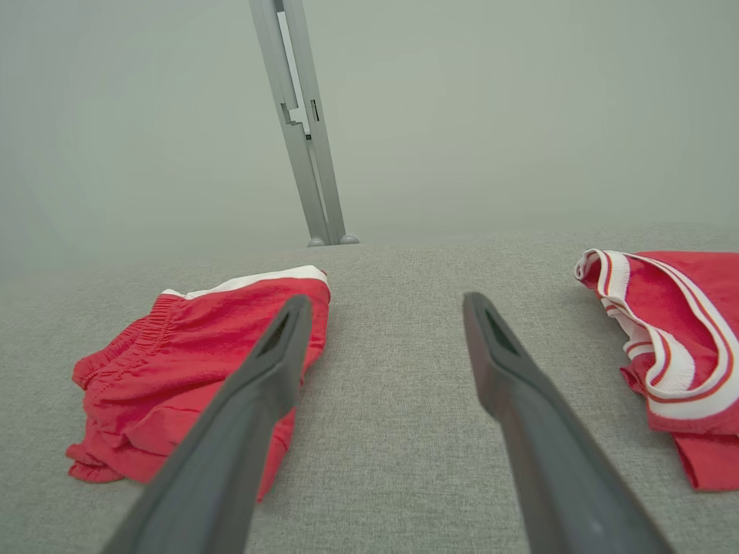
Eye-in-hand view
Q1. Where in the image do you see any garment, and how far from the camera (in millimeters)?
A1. <188, 362>, 243 millimeters

